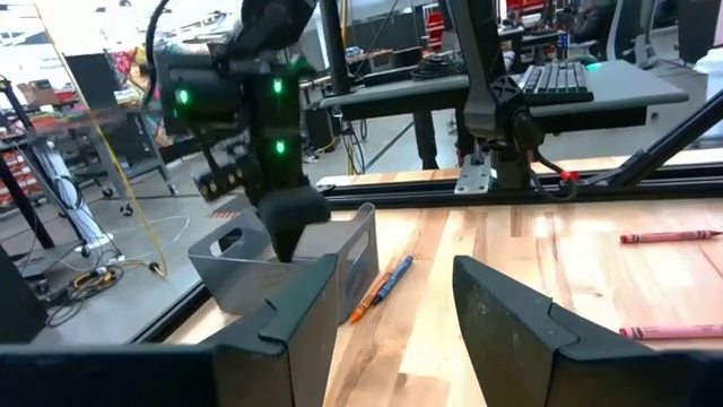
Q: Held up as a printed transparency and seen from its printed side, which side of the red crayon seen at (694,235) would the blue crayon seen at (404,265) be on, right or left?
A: left
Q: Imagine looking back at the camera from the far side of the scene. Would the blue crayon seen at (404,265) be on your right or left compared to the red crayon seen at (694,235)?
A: right
